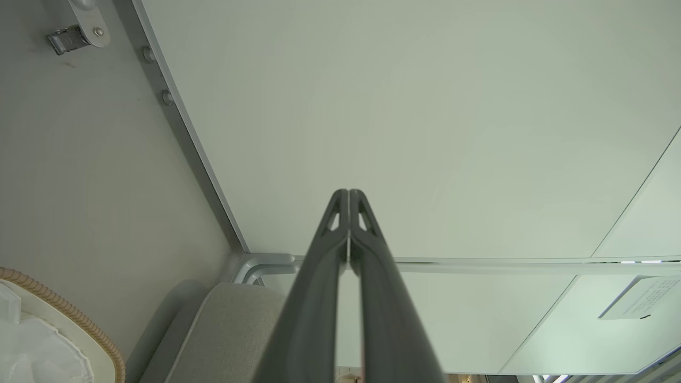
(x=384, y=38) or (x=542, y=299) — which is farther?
(x=542, y=299)

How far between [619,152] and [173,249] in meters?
1.07

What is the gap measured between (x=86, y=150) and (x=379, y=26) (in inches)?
22.67

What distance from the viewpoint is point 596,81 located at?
466 mm

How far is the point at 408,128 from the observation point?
57.2 centimetres

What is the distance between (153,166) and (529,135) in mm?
845

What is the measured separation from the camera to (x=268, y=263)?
0.89 meters

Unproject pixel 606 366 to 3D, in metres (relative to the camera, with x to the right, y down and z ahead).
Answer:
(1.168, 0.809, 1.042)

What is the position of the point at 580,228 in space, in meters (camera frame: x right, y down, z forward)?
(0.648, 0.123, 0.675)

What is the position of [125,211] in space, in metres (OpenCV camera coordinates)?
(-0.447, 0.060, 0.521)

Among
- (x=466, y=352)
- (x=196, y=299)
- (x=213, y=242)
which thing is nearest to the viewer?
(x=196, y=299)

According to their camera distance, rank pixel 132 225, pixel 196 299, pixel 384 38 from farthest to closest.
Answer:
pixel 196 299 → pixel 132 225 → pixel 384 38

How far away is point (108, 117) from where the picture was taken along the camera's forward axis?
486mm

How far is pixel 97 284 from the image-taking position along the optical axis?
45.5cm

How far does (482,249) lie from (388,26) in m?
0.67

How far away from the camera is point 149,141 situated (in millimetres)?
581

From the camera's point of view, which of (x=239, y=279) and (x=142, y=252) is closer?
(x=142, y=252)

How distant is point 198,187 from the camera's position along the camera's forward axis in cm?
75.1

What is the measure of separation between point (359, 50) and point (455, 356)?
1308 mm

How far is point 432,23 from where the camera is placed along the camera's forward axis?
1.480ft

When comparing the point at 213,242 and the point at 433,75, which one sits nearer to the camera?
the point at 433,75

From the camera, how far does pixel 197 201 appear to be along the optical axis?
74.5 cm

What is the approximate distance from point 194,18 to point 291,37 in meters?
0.19
